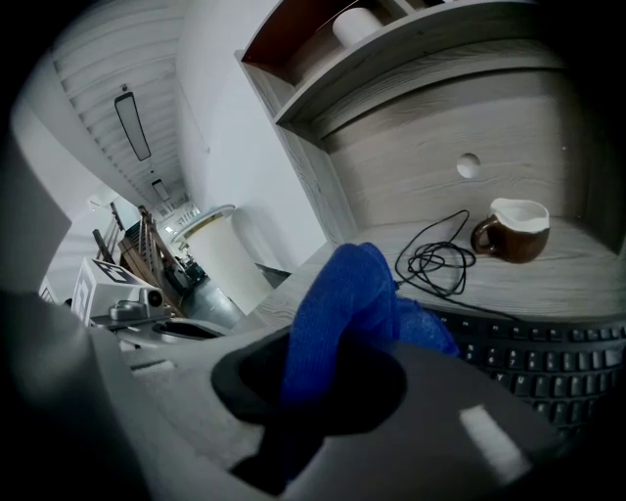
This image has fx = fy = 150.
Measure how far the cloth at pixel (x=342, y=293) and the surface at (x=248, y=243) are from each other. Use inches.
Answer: Best guess: 63.3 in.
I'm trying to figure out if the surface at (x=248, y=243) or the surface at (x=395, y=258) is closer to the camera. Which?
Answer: The surface at (x=395, y=258) is in front.
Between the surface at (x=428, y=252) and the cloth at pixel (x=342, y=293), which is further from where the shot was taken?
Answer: The surface at (x=428, y=252), by depth.
